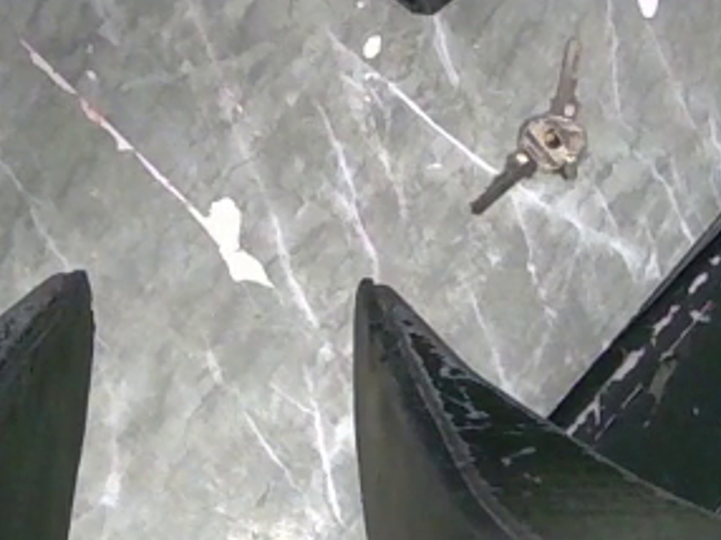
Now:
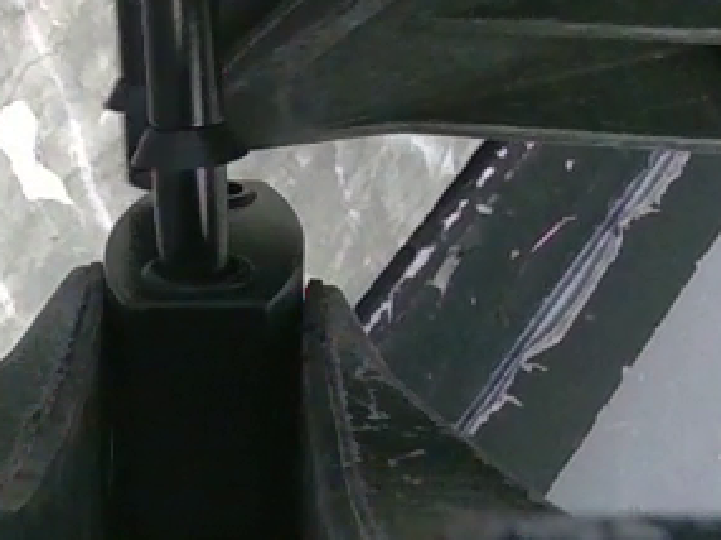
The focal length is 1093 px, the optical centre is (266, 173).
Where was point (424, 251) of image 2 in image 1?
[633, 354]
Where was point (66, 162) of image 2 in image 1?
[267, 250]
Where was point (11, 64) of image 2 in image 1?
[220, 166]
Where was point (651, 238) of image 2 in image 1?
out of view
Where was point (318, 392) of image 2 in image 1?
on the gripper
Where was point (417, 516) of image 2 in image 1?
on the gripper
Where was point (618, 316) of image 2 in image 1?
out of view
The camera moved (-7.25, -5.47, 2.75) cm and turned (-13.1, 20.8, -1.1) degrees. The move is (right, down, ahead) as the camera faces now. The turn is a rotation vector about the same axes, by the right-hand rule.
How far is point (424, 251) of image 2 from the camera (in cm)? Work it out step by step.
In image 1: (633, 354)
Lens distortion: small
Without the rotation = (633, 354) rotated by (13.1, -20.8, 1.1) degrees = (219, 100)
Parallax in x = 219 - 424 = -205 px
Pixels from centre = 219 - 266 = -47 px
Depth = (focal length * move right - pixels from centre * move ahead) / parallax = (1093 * (-7.25) - (-47) * 2.75) / (-205) = (-7924.25 - (-129.25)) / (-205) = -7795 / (-205) = 38.0 cm
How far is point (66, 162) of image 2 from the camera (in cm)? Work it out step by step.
In image 1: (267, 250)
Lens distortion: small
Without the rotation = (267, 250) rotated by (13.1, -20.8, 1.1) degrees = (-151, -12)
Parallax in x = -151 - 66 = -217 px
Pixels from centre = -151 - 266 = -417 px
Depth = (focal length * move right - pixels from centre * move ahead) / parallax = (1093 * (-7.25) - (-417) * 2.75) / (-217) = (-7924.25 - (-1146.75)) / (-217) = -6777.5 / (-217) = 31.2 cm
